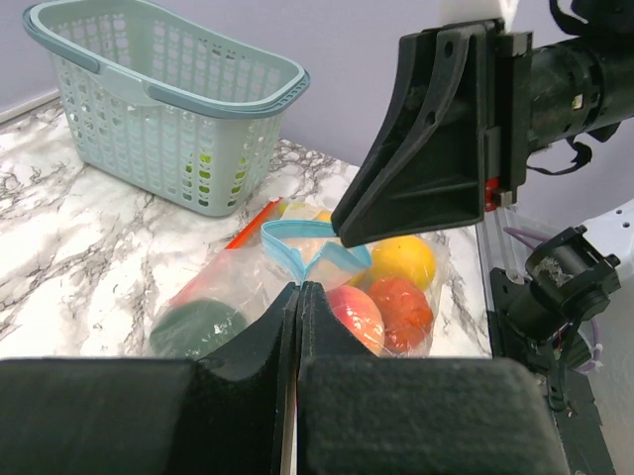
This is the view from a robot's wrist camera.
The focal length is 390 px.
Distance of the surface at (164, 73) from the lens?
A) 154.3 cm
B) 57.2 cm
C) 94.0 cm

B

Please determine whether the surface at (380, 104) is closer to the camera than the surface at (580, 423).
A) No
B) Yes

A

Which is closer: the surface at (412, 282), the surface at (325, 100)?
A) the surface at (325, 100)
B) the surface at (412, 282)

B

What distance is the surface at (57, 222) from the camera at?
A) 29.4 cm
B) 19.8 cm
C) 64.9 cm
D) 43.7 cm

D

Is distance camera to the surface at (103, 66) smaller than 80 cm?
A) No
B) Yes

B

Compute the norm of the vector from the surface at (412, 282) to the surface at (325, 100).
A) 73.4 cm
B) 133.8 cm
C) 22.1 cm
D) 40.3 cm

D

